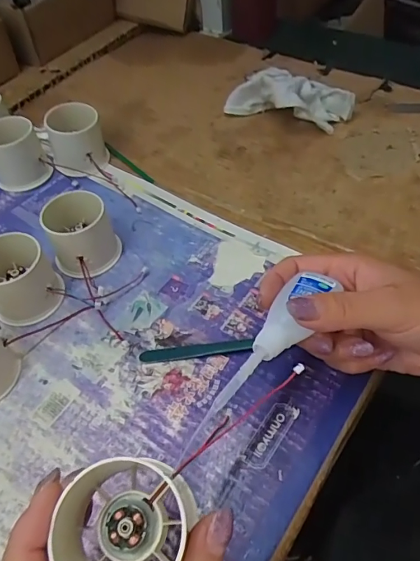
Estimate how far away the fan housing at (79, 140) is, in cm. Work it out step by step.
Opposite edges: (66, 102), (84, 171)
Physical span ≈ 7.1 cm
Span in pixels = √((84 − 66)² + (171 − 102)²) = 71 px
Focal length ≈ 440 px
Depth = focal length × physical span / span in pixels = 440 × 7.1 / 71 = 44.0 cm
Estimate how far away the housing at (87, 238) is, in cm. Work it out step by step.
Opposite edges: (62, 193), (99, 275)
Physical span ≈ 7.5 cm
Span in pixels = √((99 − 62)² + (275 − 193)²) = 90 px
Depth = focal length × physical span / span in pixels = 440 × 7.5 / 90 = 36.7 cm
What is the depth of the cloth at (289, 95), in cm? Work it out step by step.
Opposite edges: (234, 88), (352, 112)
Physical span ≈ 13.3 cm
Span in pixels = √((352 − 234)² + (112 − 88)²) = 120 px
Depth = focal length × physical span / span in pixels = 440 × 13.3 / 120 = 48.8 cm
